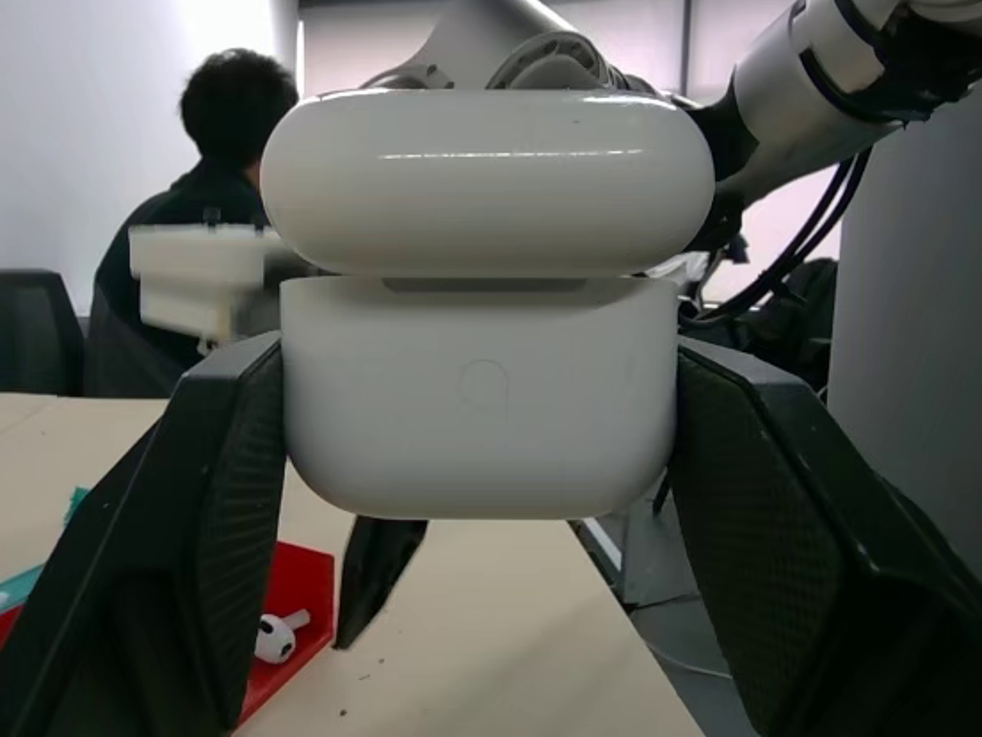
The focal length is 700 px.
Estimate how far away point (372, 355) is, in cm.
8.6
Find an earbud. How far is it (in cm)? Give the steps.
Position in the image: (274, 648)
Edge pixels: (263, 661), (287, 617)
Span in the image = √((287 − 263)² + (661 − 617)²) = 50 px
Actual span ≈ 1.9 cm
Depth = focal length × actual span ÷ span in the image = 700 × 1.9 ÷ 50 = 26.6 cm
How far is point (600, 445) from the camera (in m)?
0.084
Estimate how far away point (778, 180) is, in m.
0.327
